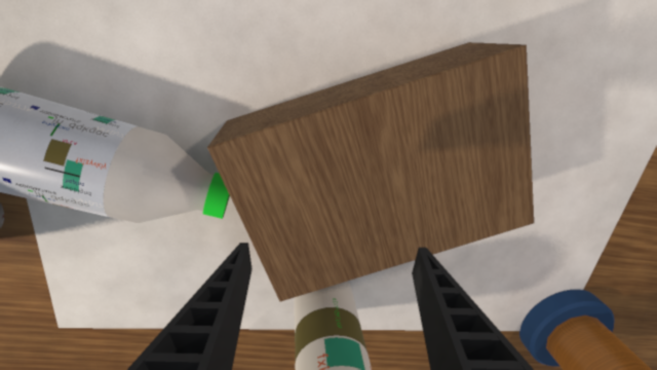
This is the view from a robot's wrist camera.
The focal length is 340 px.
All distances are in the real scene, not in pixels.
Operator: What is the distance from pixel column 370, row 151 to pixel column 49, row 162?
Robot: 7.0 in.
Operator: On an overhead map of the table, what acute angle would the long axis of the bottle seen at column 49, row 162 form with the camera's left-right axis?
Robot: 20°.
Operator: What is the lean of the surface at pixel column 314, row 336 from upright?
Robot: 0°.
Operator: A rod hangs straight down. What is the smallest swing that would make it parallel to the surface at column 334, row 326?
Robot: 0°.
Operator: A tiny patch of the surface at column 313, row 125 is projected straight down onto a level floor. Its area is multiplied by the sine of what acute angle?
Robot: 90°.
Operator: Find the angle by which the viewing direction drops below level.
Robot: 66°.
